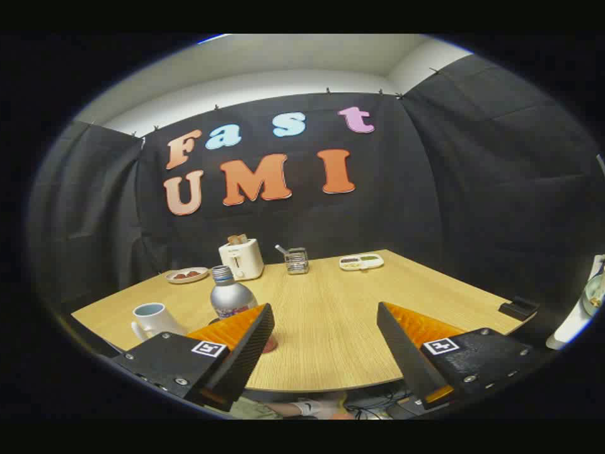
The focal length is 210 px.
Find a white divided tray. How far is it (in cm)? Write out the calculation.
Location: (361, 261)
Endpoints: (339, 264), (383, 260)
Size in the image = sqrt((383 - 339)^2 + (264 - 260)^2) = 44 px
Actual size ≈ 16.0 cm
Depth = focal length * actual size / size in the image = 210 * 16.0 / 44 = 76.4 cm
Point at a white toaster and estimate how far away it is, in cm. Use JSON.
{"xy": [242, 258], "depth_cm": 72.0}
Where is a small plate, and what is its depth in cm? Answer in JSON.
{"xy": [187, 275], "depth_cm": 76.2}
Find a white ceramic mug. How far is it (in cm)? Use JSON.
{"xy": [154, 320], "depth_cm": 24.1}
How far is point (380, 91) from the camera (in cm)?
95.8
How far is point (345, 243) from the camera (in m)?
1.004
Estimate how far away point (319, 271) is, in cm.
74.3
